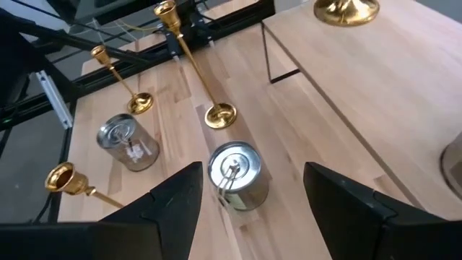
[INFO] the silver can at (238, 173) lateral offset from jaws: left 0.8 cm
